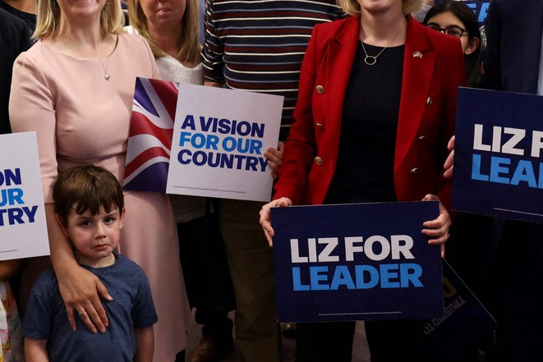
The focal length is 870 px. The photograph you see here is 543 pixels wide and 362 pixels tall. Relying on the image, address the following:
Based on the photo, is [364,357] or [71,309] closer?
[71,309]

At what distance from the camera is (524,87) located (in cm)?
241

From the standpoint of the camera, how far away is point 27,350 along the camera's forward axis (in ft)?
8.21

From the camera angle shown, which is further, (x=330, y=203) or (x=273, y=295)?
(x=273, y=295)

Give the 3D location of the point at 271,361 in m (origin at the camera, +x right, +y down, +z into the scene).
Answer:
(0.00, 0.63, 3.07)

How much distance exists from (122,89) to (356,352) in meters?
2.09

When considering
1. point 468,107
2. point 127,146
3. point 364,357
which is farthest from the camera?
point 364,357

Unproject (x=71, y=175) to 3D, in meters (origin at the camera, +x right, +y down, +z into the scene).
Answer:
(-0.56, -0.02, 2.53)

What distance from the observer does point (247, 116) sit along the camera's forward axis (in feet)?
9.23

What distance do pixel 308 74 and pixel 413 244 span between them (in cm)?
62

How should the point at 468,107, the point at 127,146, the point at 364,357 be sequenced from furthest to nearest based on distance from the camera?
the point at 364,357 > the point at 127,146 > the point at 468,107

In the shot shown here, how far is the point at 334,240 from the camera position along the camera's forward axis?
246 centimetres

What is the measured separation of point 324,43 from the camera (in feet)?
8.59

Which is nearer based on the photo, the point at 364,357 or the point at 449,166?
the point at 449,166

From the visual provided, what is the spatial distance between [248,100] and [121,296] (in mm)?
730

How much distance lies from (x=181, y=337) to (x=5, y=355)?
56 centimetres

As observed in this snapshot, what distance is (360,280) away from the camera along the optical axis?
8.13 ft

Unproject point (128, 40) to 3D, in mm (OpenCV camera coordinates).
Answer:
(-449, -446, 2805)

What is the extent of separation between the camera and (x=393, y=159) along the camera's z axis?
100 inches

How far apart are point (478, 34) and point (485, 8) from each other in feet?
2.63

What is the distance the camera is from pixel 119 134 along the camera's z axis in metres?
2.70

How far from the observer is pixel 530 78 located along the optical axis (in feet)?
7.88

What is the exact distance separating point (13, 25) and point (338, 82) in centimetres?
114
